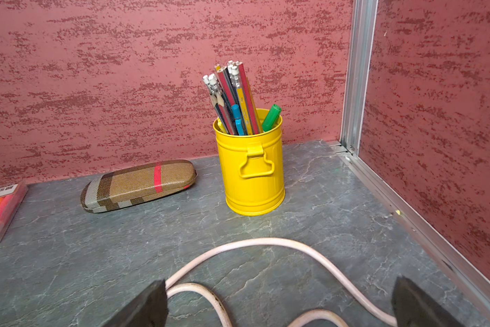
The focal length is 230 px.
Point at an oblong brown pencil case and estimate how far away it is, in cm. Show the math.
Position in the image: (127, 187)
Edge pixels: (133, 167), (142, 202)
Span in pixels = sqrt((142 - 133)**2 + (202 - 167)**2) = 36 px
True span ~ 5.6 cm
Distance from the camera = focal length * true span / span in pixels = 230 * 5.6 / 36 = 35.8 cm
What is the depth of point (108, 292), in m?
0.243
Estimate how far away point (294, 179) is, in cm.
39.9
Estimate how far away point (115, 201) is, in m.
0.337
